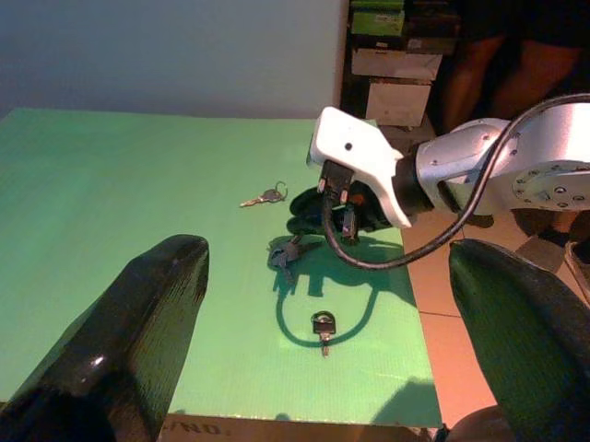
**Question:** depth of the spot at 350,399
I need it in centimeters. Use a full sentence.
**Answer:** Relative to the camera, the spot at 350,399 sits at a depth of 29.9 centimeters.

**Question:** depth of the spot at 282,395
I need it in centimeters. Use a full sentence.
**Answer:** Relative to the camera, the spot at 282,395 sits at a depth of 29.8 centimeters.

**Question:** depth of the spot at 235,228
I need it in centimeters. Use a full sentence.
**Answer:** Relative to the camera, the spot at 235,228 sits at a depth of 42.4 centimeters.

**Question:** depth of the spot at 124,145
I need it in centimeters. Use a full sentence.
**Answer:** Relative to the camera, the spot at 124,145 sits at a depth of 53.7 centimeters.

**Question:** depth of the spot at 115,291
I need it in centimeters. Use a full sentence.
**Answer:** Relative to the camera, the spot at 115,291 sits at a depth of 6.7 centimeters.

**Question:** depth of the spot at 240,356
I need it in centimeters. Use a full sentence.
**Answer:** Relative to the camera, the spot at 240,356 sits at a depth of 31.7 centimeters.

